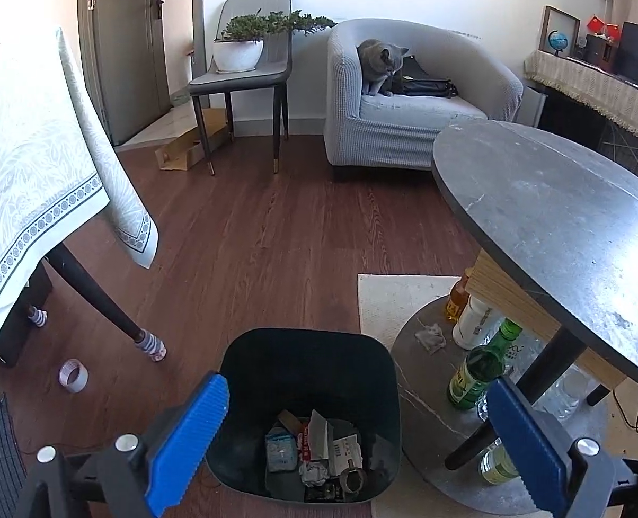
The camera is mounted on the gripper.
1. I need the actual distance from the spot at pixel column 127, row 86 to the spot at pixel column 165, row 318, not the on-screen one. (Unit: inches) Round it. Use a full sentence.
Measured in 3D, the distance from the spot at pixel column 127, row 86 to the spot at pixel column 165, row 318 is 79 inches.
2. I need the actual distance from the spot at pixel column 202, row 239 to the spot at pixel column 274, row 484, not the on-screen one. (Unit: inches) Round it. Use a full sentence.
Measured in 3D, the distance from the spot at pixel column 202, row 239 to the spot at pixel column 274, row 484 is 31 inches.
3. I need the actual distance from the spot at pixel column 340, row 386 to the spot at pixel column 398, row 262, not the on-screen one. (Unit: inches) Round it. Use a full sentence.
Measured in 3D, the distance from the spot at pixel column 340, row 386 to the spot at pixel column 398, row 262 is 20 inches.
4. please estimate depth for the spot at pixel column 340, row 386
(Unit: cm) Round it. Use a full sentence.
From the viewpoint of this photo, the spot at pixel column 340, row 386 is 51 centimeters away.
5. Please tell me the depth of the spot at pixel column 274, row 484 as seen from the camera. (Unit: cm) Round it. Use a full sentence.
From where the picture was taken, the spot at pixel column 274, row 484 is about 49 centimeters away.
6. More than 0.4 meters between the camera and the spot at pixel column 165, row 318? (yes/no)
yes
